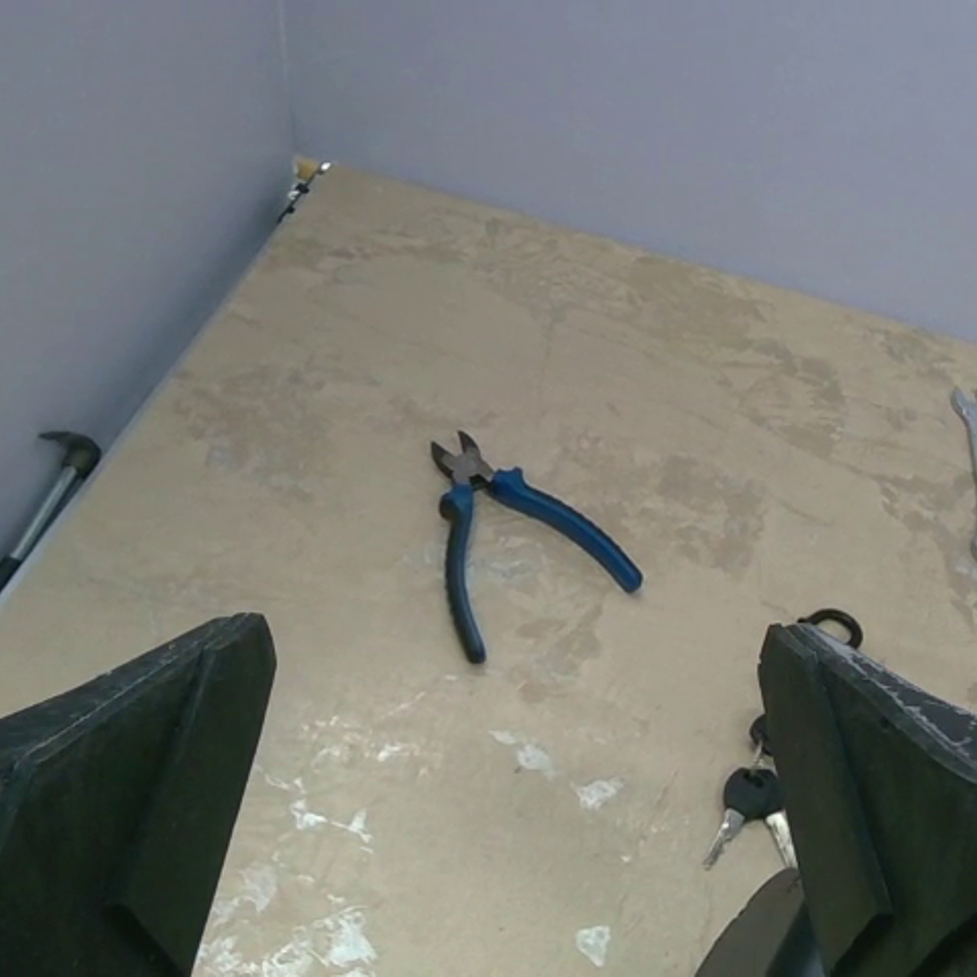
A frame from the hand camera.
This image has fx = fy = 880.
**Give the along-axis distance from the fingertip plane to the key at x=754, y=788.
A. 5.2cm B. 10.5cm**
B.

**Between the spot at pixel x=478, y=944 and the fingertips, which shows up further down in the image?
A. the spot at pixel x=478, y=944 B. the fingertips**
A.

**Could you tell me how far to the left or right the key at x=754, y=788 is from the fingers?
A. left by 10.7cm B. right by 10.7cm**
B.

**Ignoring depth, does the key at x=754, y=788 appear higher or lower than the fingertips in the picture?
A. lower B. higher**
A.

